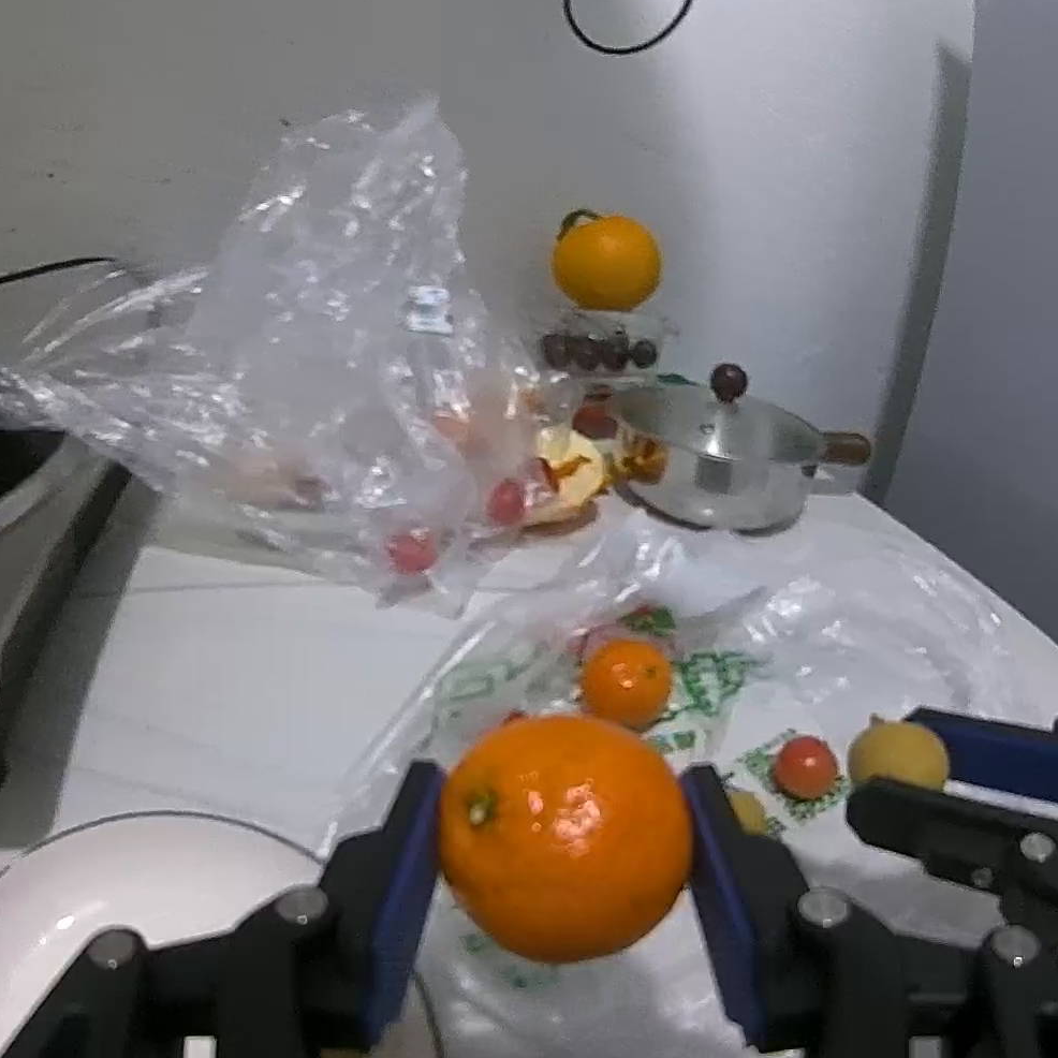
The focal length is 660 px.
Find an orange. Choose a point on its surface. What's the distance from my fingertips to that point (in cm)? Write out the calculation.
Where the fingertips would meet: pixel (556, 790), depth ≈ 13.1 cm
Orange: pixel (564, 837), depth ≈ 9.5 cm
Forward = object depth − fingertip depth = 9.5 − 13.1 = -3.6 cm
Right of the fingertips ≈ 0.1 cm
Down from the fingertips ≈ -0.2 cm
Distance = √(forward² + right² + down²) = √((-3.6)² + 0.1² + (-0.2)²) = 3.6 cm
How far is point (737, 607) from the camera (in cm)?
31.3
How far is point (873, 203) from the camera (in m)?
0.678
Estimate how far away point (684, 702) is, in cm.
31.2
